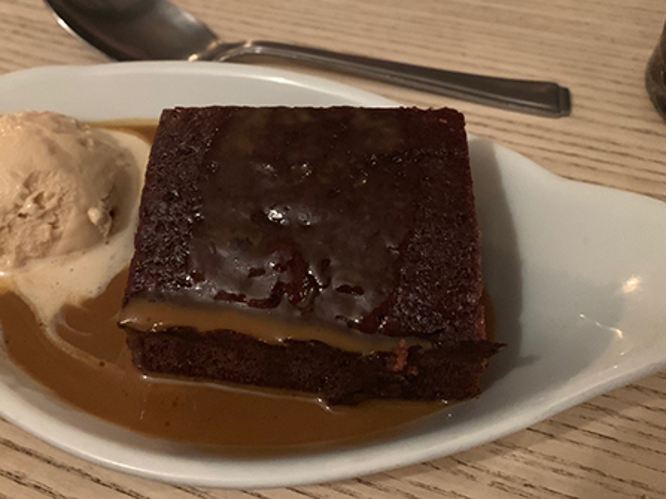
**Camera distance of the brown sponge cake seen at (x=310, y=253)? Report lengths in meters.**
0.192 meters from the camera.

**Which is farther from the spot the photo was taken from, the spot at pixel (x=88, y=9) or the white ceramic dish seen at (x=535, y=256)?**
The spot at pixel (x=88, y=9) sits farther back.

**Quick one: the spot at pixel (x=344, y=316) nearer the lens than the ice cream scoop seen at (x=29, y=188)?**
Yes

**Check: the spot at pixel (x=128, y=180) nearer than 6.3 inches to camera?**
No

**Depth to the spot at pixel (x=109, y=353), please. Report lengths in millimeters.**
Looks like 215 millimeters.

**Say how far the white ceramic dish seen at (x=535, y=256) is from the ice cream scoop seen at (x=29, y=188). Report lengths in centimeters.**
My estimate is 15.6 centimeters.

